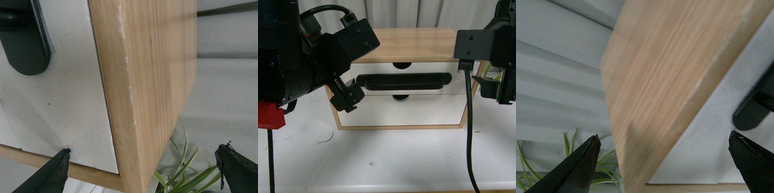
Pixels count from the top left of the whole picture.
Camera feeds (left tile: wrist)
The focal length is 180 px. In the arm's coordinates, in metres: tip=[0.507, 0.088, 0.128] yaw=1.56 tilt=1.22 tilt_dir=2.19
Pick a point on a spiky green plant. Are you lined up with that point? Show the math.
Spiky green plant: pixel (180, 180)
Spot straight below the gripper: (135, 150)
Offset right in the image ~ 0.388 m
Offset up in the image ~ -0.130 m
Image right, in the arm's axes = (cos(yaw), sin(yaw)) = (cos(1.56), sin(1.56)) = (0.011, 1.000)
Image up, in the arm's axes = (-sin(yaw), cos(yaw)) = (-1.000, 0.011)
Move = offset right * image right + offset up * image up = 0.388 * (0.011, 1.000) + (-0.130) * (-1.000, 0.011) = (0.134, 0.387) m
Goal = tip + move = (0.507, 0.088) + (0.134, 0.387) = (0.641, 0.475) m
Distance to move = sqrt(0.134**2 + 0.387**2) = 0.410 m
Lined up (within 0.02 m)? 0.410 >= 0.02, so no
